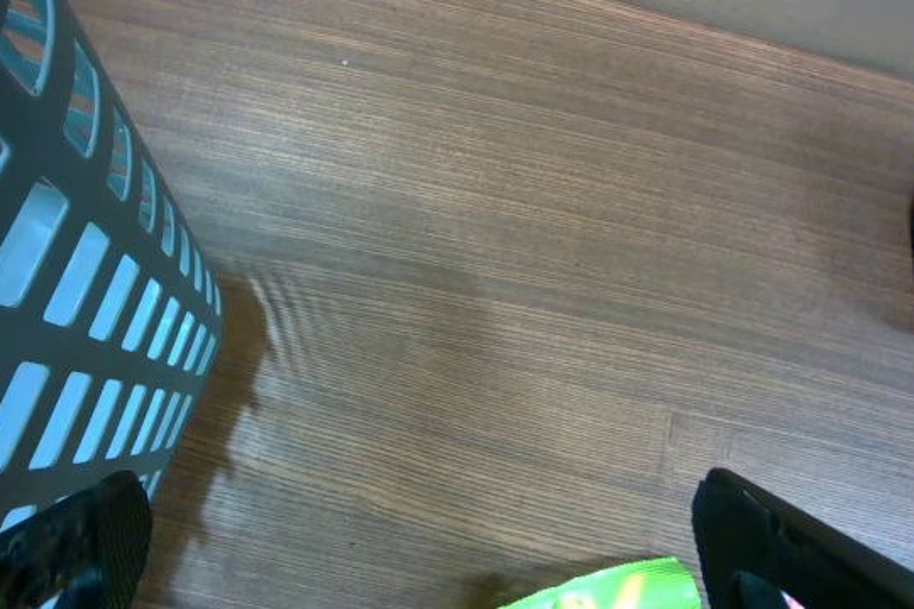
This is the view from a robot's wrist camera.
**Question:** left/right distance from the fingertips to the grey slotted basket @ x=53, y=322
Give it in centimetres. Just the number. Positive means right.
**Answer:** -9.0

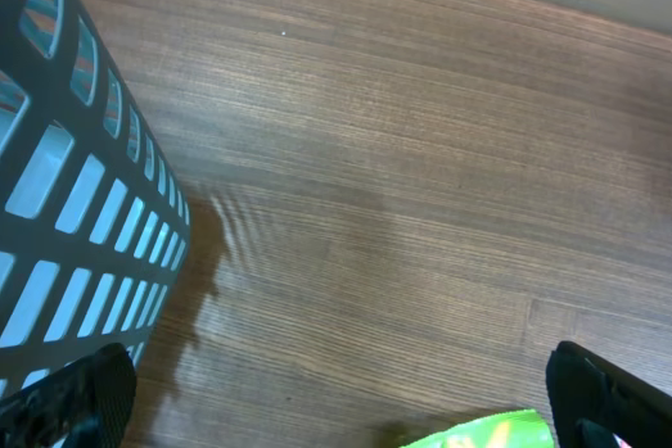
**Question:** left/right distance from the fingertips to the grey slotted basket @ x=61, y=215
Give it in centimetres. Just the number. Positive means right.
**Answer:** -8.9

